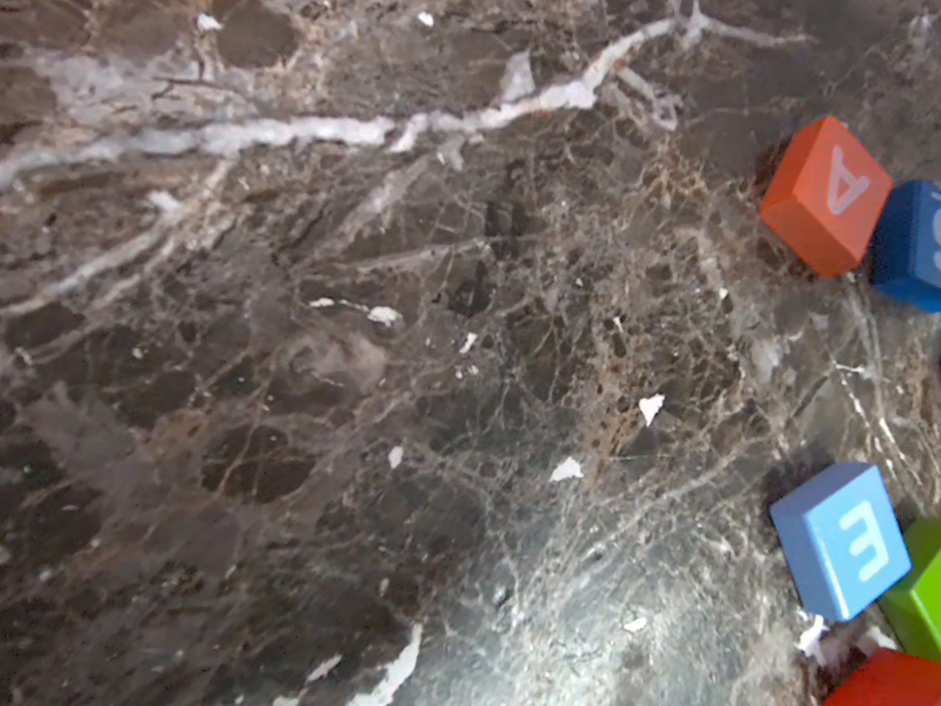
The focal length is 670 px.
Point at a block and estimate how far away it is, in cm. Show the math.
Pixel: (846, 553)
Edges: (787, 561), (896, 522)
Span in the image = √((896 − 787)² + (561 − 522)²) = 116 px
Real span ≈ 3.2 cm
Depth = focal length × real span / span in the image = 670 × 3.2 / 116 = 18.5 cm
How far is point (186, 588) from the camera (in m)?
0.126
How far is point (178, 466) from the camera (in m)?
0.127
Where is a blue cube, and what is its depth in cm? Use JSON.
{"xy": [926, 225], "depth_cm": 20.1}
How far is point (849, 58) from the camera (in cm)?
21.4
